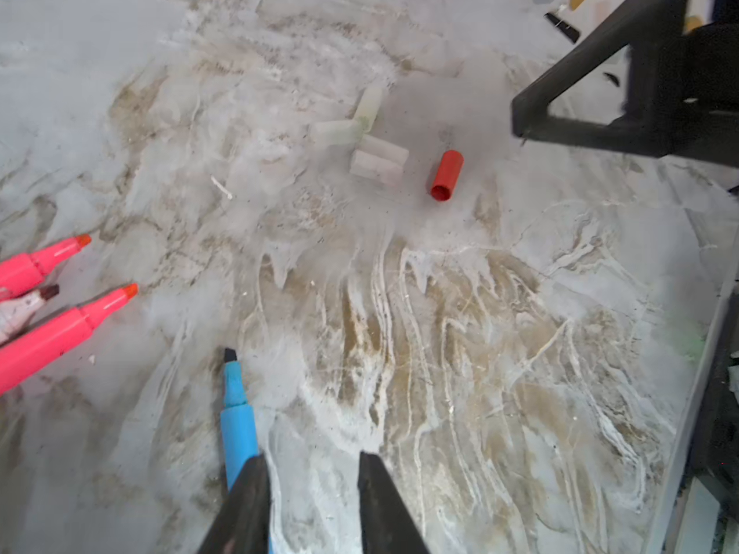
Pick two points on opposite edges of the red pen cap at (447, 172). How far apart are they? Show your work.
True size ≈ 4.0 cm
Opposite edges: (438, 201), (456, 150)
Size in the image = sqrt((456 - 438)^2 + (201 - 150)^2) = 54 px
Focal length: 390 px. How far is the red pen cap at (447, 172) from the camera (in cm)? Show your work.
Depth = focal length * true size / size in the image = 390 * 4.0 / 54 = 28.9 cm
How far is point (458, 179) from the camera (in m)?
0.309
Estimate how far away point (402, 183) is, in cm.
28.8
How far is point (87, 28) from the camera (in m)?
0.254
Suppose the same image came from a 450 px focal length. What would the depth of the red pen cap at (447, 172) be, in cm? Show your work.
Depth = focal length * true size / size in the image = 450 * 4.0 / 54 = 33.3 cm
